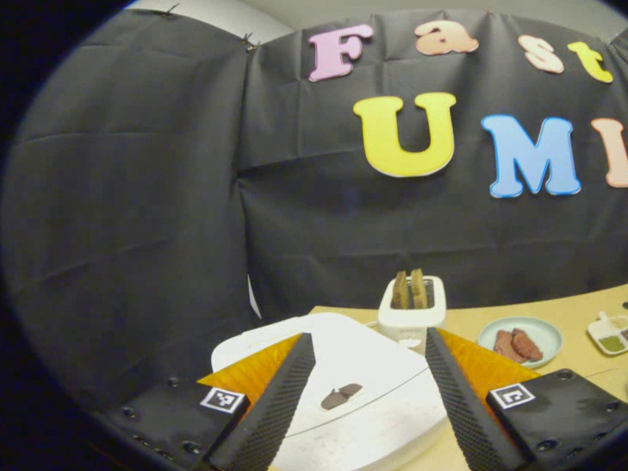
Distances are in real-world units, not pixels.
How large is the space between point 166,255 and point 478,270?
1.11m

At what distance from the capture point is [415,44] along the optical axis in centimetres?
64.2

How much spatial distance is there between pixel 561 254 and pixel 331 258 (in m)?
0.89

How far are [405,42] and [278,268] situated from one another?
1.21m

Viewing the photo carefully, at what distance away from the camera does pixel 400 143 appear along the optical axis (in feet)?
2.49

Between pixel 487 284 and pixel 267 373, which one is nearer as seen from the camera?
pixel 267 373

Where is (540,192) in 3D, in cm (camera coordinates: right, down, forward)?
(74.5, -16.2, 56.1)

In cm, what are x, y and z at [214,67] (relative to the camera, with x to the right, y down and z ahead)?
(-52.8, -86.3, 84.2)

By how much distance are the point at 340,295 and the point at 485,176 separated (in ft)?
2.41

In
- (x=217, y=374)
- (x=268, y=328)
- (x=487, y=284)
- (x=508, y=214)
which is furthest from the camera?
(x=487, y=284)

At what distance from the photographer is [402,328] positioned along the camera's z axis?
16.14 inches

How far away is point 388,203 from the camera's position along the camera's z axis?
807 mm

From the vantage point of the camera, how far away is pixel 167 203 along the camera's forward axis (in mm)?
791

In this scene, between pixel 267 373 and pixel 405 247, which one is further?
pixel 405 247

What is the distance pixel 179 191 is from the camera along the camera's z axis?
828 millimetres

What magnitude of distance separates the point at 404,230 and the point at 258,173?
2.150 feet

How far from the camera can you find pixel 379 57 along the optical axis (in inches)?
28.47

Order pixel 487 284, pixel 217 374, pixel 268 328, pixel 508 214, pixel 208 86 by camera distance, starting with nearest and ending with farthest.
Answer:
pixel 217 374, pixel 268 328, pixel 508 214, pixel 487 284, pixel 208 86

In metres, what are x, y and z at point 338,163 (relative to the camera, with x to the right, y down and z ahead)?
(0.081, -0.294, 0.864)

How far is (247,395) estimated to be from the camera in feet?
0.27

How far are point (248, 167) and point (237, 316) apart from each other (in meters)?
0.74

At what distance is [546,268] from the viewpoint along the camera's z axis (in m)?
0.59

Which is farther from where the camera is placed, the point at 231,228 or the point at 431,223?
the point at 231,228
